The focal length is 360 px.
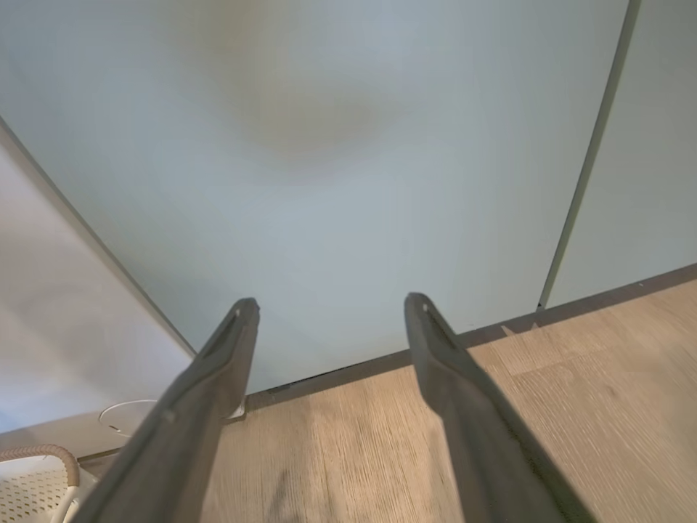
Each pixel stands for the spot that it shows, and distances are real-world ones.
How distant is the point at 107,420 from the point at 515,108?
21.97 inches

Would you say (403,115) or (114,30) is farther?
(403,115)

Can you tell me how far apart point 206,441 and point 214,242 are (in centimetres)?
23.5

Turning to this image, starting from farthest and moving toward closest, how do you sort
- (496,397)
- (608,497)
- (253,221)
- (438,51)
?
(608,497) > (253,221) > (438,51) > (496,397)

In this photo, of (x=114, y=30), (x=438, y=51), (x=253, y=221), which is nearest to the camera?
(x=114, y=30)

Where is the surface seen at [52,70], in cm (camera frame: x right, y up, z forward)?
(-16.4, 10.6, 18.2)

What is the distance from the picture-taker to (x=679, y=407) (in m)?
0.440

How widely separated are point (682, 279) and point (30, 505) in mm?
1033

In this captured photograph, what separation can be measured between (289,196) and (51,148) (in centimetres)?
15.6

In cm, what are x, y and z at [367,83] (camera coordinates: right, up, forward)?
(1.2, 11.6, 23.0)

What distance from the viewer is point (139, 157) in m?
0.226

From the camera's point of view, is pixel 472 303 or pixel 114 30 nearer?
pixel 114 30

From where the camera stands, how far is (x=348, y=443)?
47.8 centimetres

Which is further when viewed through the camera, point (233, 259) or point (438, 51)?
point (233, 259)

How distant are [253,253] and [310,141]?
110 mm

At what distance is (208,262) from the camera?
0.974 feet

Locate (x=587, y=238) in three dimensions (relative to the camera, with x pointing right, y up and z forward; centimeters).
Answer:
(26.4, 2.5, 39.3)

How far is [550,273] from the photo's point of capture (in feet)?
1.388

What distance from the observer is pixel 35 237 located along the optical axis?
9.63 inches

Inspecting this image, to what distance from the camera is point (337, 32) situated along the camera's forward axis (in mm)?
206

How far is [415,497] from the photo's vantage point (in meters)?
0.423

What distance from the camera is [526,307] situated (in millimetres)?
463

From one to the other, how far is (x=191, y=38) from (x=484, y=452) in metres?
0.231
